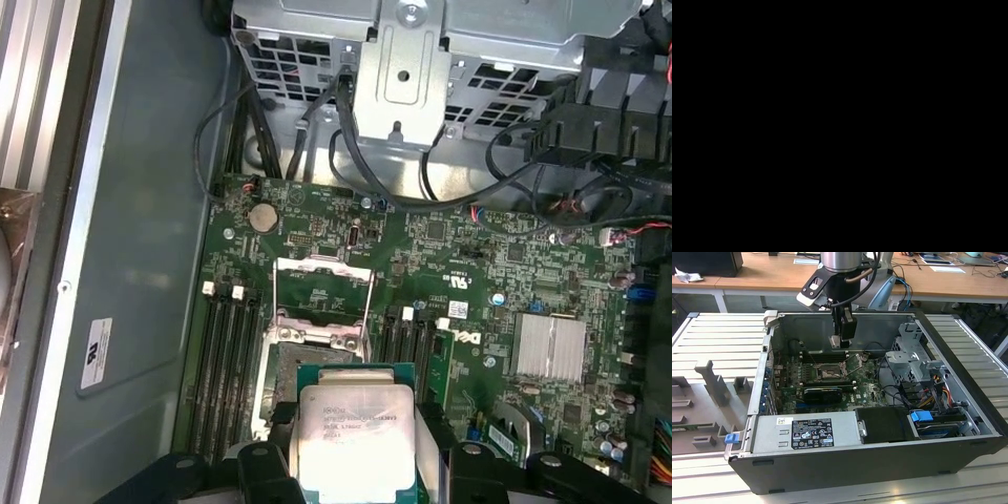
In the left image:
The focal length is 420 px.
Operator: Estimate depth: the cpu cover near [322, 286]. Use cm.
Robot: Close to 29.5 centimetres.
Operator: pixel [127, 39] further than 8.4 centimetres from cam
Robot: Yes.
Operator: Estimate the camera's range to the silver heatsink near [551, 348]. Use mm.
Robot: That's 280 millimetres.
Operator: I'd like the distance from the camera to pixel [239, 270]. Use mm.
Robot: That's 297 millimetres.
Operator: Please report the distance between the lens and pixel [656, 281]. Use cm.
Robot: Around 27.9 centimetres.
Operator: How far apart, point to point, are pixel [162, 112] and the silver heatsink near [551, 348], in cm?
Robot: It comes to 28.0 centimetres.
